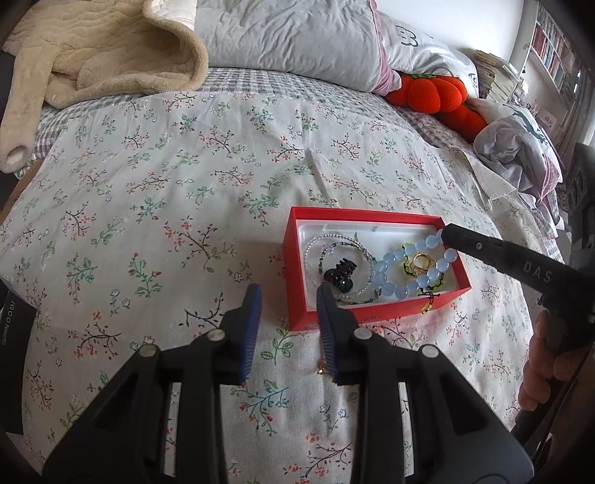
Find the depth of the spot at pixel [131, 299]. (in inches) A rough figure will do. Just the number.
6

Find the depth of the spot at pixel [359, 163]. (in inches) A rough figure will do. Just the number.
15

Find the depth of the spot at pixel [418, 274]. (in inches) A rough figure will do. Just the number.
7

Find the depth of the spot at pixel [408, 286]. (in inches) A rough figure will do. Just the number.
7

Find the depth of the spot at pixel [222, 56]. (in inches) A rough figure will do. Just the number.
18

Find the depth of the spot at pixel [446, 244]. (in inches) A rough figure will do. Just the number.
6

